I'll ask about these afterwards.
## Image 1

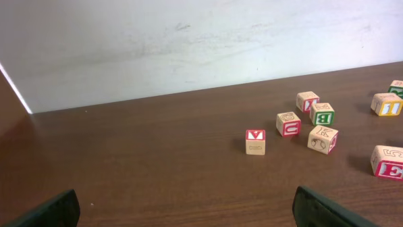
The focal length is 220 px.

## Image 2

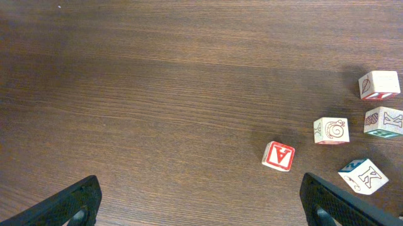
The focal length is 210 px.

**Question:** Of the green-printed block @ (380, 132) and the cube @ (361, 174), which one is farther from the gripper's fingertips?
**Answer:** green-printed block

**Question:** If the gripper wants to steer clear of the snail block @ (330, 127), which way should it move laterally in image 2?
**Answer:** left

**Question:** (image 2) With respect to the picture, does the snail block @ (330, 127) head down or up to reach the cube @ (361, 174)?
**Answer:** down

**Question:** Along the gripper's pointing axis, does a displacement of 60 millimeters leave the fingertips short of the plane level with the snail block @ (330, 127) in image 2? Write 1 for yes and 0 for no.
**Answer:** 1

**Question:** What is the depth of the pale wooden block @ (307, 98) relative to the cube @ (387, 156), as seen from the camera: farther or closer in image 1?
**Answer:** farther

